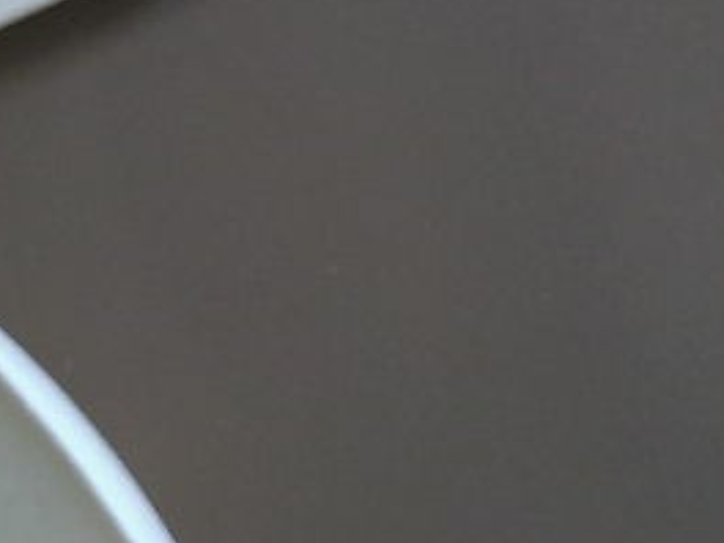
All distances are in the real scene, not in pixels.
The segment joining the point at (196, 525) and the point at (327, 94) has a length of 11 centimeters.
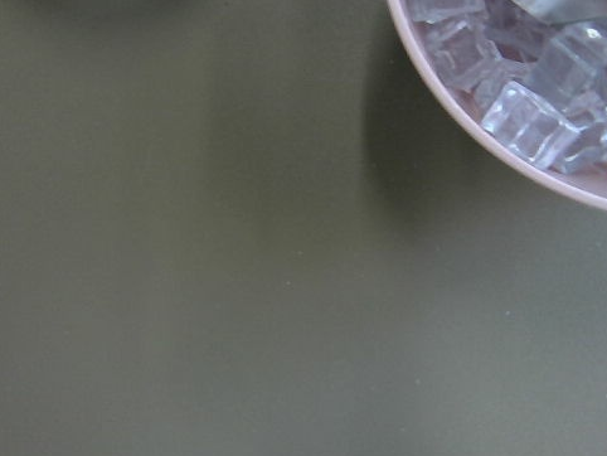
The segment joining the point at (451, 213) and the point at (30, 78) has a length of 23 centimeters.
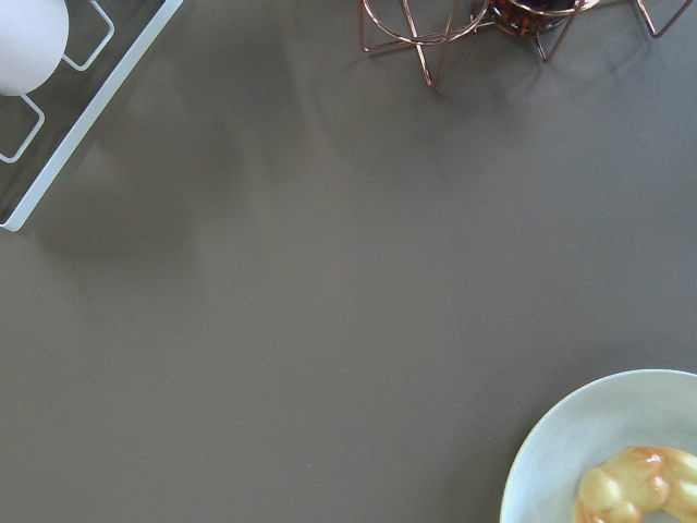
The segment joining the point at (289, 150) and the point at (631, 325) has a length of 27 centimeters.
